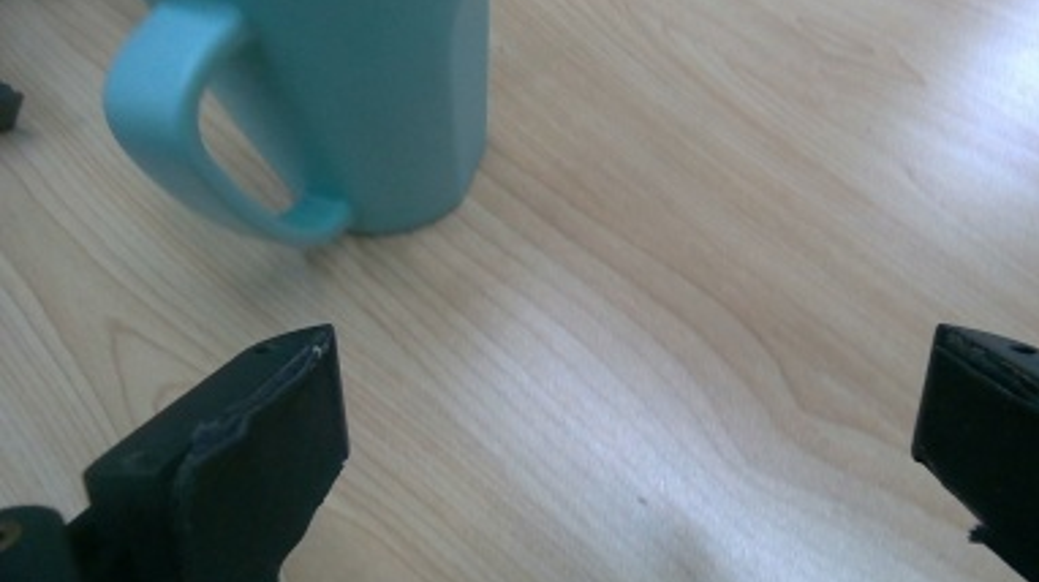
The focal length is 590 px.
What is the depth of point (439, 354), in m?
0.181
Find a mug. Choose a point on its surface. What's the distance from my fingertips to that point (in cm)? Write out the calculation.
Where the fingertips would meet: pixel (621, 355), depth ≈ 11.2 cm
Mug: pixel (341, 66), depth ≈ 14.0 cm
Ahead = object depth − fingertip depth = 14.0 − 11.2 = 2.8 cm
Right of the fingertips ≈ -6.5 cm
Down from the fingertips ≈ -6.7 cm
Straight-line distance = √(ahead² + right² + down²) = √(2.8² + (-6.5)² + (-6.7)²) = 9.7 cm
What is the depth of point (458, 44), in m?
0.156
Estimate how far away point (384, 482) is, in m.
0.163
